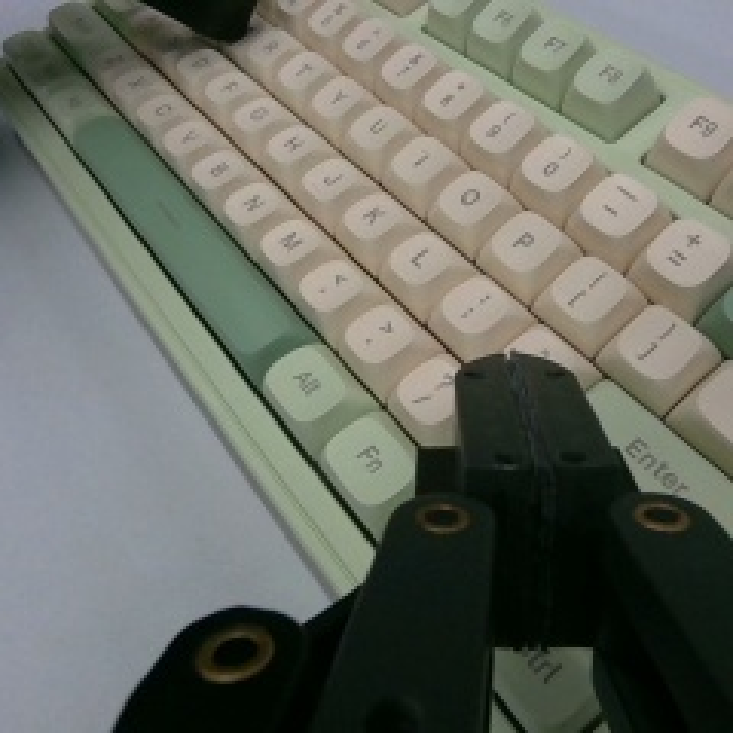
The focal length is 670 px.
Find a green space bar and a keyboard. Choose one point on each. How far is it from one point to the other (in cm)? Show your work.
Green space bar: pixel (251, 319), depth ≈ 15.3 cm
Keyboard: pixel (410, 187), depth ≈ 16.3 cm
Difference across the image ≈ 4.9 cm
Depth difference = 16.3 − 15.3 = 1.0 cm
Total distance = √(difference across the image² + depth difference²) = √(4.9² + 1.0²) = 5.0 cm
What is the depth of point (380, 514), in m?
0.12
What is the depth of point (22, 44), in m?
0.23
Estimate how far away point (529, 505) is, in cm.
7.2
